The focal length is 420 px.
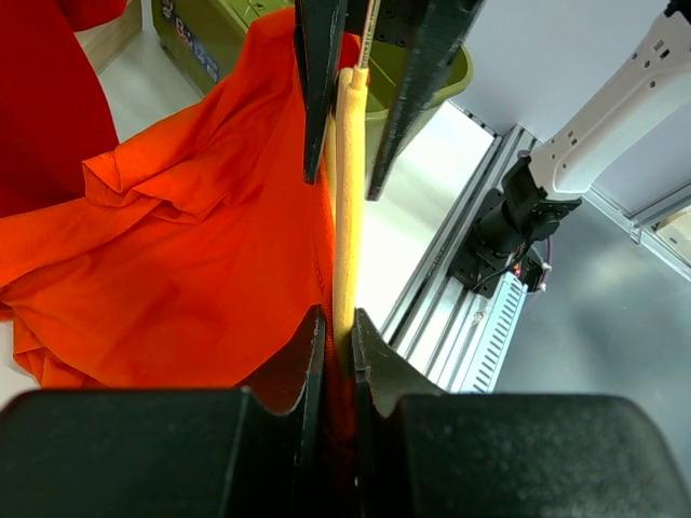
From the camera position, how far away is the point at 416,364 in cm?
48.6

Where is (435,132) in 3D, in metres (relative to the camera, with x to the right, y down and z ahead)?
(0.147, -0.218, 0.699)

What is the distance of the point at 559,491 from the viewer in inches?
1.16

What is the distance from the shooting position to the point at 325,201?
13.9 cm

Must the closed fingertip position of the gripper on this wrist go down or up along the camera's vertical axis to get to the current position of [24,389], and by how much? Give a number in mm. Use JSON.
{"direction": "down", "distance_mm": 84}

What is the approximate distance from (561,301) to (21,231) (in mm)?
653

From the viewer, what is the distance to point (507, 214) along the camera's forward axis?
55.6 centimetres

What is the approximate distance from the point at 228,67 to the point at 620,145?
1.328 feet

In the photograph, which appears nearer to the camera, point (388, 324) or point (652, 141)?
point (388, 324)

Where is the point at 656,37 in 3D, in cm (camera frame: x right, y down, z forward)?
(25.8, -18.8, 34.7)

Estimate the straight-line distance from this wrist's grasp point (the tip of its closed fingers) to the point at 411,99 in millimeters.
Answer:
84

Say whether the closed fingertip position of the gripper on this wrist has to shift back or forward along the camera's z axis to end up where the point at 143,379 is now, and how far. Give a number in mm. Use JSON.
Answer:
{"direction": "forward", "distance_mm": 174}

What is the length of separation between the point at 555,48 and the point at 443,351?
0.55 metres

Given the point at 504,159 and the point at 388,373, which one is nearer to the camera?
the point at 388,373

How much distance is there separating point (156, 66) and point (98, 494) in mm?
626

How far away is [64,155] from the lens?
1.011ft

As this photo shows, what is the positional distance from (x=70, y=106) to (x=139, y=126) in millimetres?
228

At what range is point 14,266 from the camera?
1.016ft

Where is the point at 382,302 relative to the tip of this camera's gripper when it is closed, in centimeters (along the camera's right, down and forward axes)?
(4.5, 2.9, 35.9)

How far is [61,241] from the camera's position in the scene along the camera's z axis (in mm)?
324

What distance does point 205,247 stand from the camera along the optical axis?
0.35 m

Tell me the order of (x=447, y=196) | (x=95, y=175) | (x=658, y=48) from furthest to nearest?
(x=447, y=196) → (x=658, y=48) → (x=95, y=175)

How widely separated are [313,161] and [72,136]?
0.782ft

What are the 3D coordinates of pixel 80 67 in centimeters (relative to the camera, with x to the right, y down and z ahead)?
(-17.0, -12.5, 26.5)

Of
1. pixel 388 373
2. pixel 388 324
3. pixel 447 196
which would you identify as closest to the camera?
pixel 388 373

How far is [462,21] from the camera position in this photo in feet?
0.46

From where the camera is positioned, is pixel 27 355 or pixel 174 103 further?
pixel 174 103
